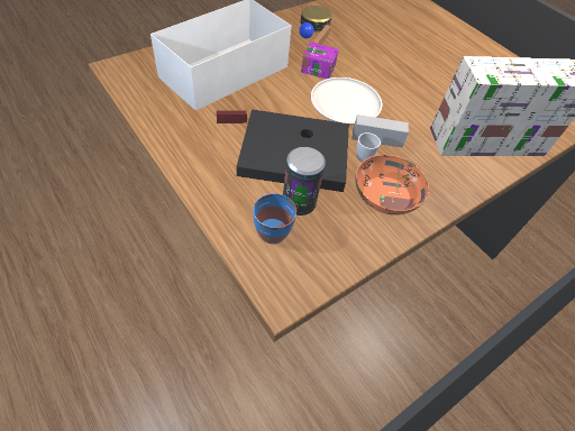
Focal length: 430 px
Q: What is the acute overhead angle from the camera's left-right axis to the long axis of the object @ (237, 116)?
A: 7°
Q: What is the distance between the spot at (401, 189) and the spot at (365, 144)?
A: 13 cm
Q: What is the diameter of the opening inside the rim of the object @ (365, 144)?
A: 4 cm
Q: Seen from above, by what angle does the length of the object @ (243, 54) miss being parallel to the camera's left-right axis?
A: 43°
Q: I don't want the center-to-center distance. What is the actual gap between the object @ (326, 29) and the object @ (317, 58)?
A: 4 cm
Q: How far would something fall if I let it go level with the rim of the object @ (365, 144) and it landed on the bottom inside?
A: 4 cm
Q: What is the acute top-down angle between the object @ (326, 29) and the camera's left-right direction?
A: 66°
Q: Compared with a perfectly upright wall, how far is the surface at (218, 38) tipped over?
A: 0°
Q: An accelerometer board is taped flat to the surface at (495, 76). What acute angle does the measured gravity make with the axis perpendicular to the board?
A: 0°
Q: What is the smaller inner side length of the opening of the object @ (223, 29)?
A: 15 cm
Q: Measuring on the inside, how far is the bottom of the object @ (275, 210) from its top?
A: 6 cm
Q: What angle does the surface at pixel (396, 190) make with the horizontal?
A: 0°
